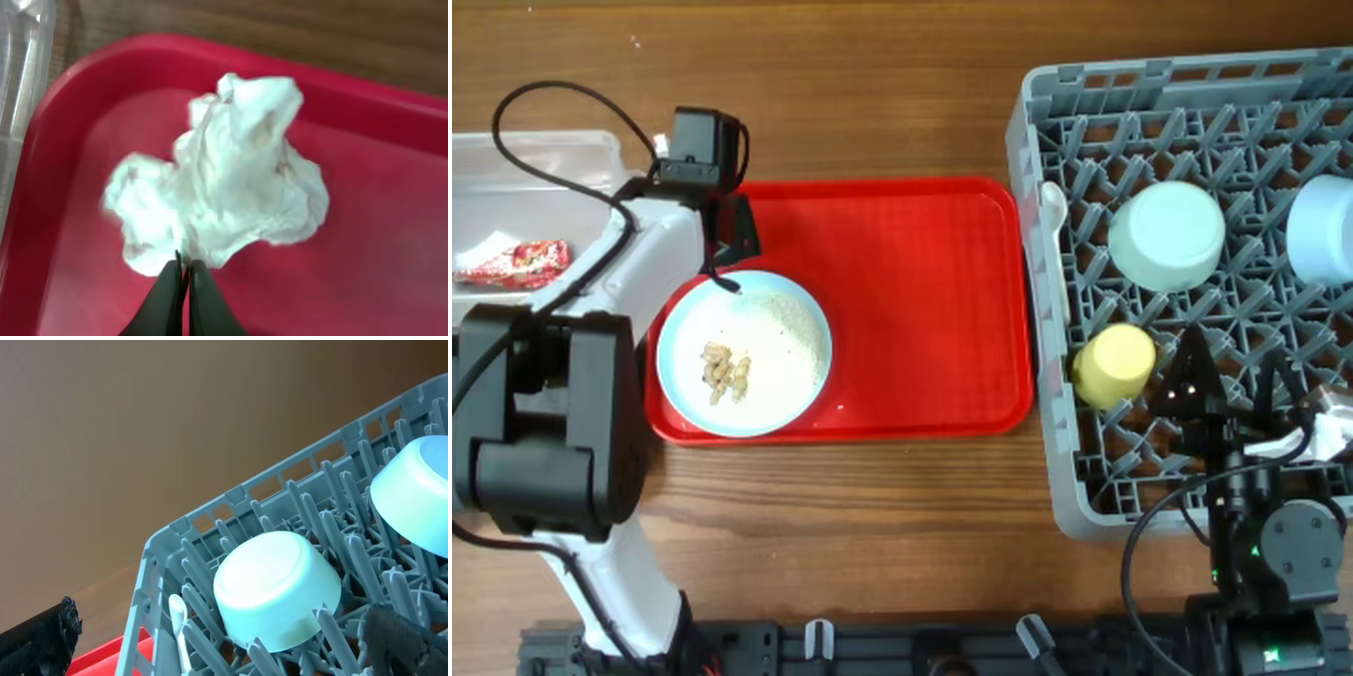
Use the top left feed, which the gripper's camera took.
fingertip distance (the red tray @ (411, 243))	0.087 m
